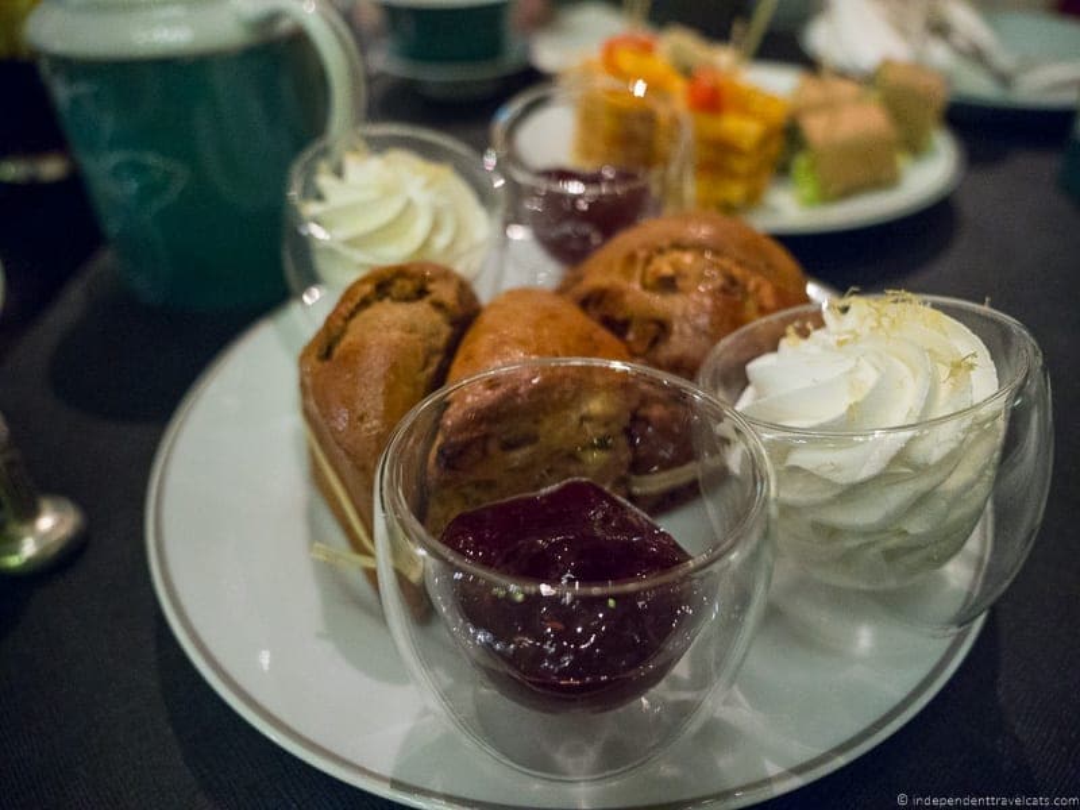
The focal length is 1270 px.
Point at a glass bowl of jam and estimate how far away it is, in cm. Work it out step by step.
Location: (574, 556)
Edges: (566, 358), (578, 775)
Apparent size = sqrt((578 - 566)^2 + (775 - 358)^2) = 417 px
Physical size ≈ 8.0 cm
Distance from the camera = focal length * physical size / apparent size = 1270 * 8.0 / 417 = 24.4 cm
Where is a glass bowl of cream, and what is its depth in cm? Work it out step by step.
Location: (898, 444)
Edges: (785, 312), (1011, 579)
Apparent size = sqrt((1011 - 785)^2 + (579 - 312)^2) = 350 px
Physical size ≈ 7.2 cm
Distance from the camera = focal length * physical size / apparent size = 1270 * 7.2 / 350 = 26.1 cm
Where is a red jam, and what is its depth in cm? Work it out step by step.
Location: (560, 625)
Edges: (455, 520), (674, 663)
Apparent size = sqrt((674 - 455)^2 + (663 - 520)^2) = 262 px
Physical size ≈ 4.8 cm
Distance from the camera = focal length * physical size / apparent size = 1270 * 4.8 / 262 = 23.3 cm
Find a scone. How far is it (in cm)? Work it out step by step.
Location: (375, 375)
Edges: (327, 500), (421, 262)
Apparent size = sqrt((421 - 327)^2 + (500 - 262)^2) = 256 px
Physical size ≈ 5.7 cm
Distance from the camera = focal length * physical size / apparent size = 1270 * 5.7 / 256 = 28.3 cm
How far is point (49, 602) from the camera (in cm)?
29.6
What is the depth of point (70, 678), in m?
0.28
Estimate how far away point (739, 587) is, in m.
0.23
